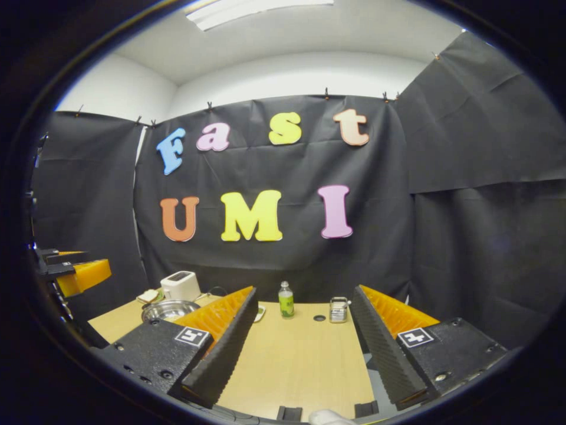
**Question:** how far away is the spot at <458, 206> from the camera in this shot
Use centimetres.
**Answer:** approximately 51.6cm

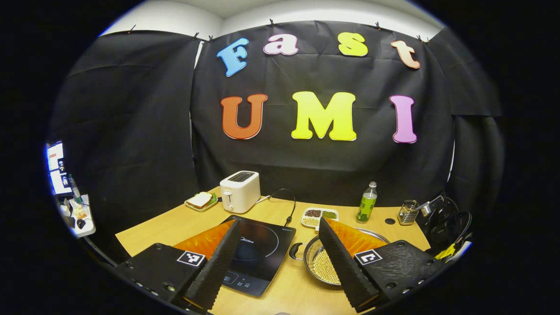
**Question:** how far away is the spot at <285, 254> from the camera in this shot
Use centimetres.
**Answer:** approximately 34.9cm

